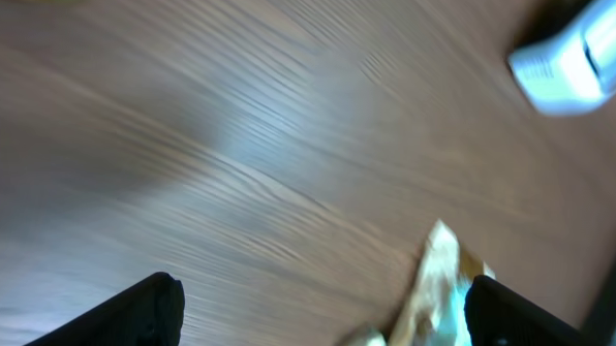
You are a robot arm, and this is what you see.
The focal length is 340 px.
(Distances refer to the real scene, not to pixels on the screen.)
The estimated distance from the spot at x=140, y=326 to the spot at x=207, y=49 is 21.9cm.
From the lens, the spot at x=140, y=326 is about 7.9cm away.
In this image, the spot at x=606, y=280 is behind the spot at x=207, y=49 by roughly 31.7cm.
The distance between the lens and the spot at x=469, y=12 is 34.1cm.
